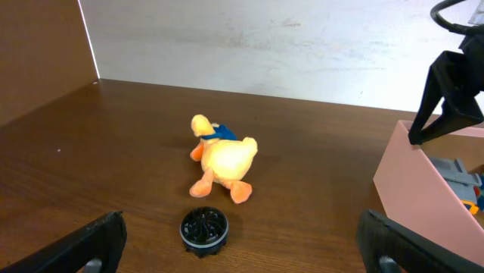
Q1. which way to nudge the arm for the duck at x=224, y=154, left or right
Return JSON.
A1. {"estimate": "left"}

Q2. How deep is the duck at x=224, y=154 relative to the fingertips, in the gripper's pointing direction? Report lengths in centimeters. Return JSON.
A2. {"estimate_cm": 20.9}

